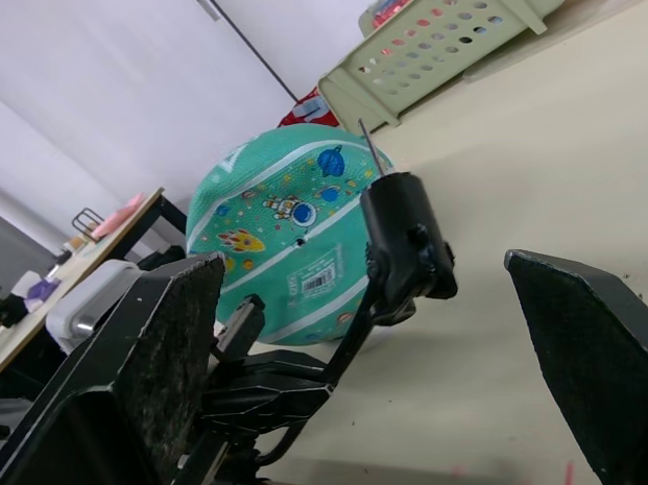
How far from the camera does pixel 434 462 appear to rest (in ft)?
0.69

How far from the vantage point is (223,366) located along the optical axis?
209 millimetres

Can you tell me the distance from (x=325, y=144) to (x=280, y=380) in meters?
0.15

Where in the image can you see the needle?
(370, 145)

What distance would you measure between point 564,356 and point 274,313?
0.23 metres

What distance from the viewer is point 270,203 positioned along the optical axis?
0.28 meters

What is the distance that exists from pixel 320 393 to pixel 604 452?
12.0 cm

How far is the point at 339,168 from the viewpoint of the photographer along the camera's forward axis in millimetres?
261

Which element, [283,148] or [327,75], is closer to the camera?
[283,148]

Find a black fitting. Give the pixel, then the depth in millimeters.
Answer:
(408,242), 112 millimeters

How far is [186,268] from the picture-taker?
0.267ft

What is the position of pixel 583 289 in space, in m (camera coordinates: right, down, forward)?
(0.047, 0.008, 0.072)

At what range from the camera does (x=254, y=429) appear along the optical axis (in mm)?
194

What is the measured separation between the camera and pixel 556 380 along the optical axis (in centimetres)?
8.2

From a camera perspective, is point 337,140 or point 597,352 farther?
point 337,140

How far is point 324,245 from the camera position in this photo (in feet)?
0.92

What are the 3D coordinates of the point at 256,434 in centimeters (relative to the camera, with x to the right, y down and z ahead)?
(-3.3, 9.3, 19.8)

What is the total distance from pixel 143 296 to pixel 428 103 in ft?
1.69

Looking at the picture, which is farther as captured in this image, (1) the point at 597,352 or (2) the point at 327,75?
(2) the point at 327,75
